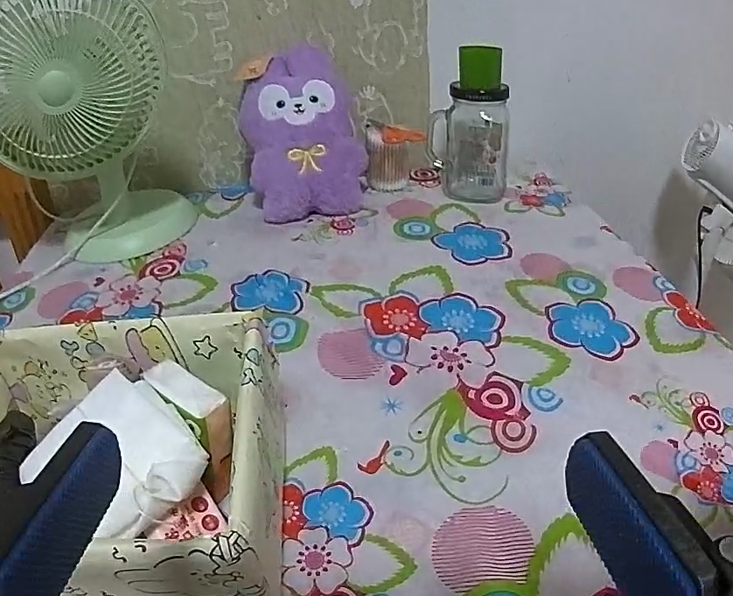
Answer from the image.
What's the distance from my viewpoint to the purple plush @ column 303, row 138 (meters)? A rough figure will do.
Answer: Roughly 0.59 m from the viewpoint.
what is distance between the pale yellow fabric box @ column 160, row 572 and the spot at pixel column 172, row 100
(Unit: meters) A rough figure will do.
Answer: My estimate is 0.63 m.
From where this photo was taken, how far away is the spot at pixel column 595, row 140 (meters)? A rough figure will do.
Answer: I'd estimate 0.79 m.
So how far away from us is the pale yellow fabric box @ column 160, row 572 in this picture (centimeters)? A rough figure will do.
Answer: 17 cm.
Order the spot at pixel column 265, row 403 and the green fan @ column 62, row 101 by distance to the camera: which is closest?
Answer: The spot at pixel column 265, row 403 is in front.
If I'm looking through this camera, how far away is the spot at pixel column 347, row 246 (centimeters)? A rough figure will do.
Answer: Depth: 56 cm.
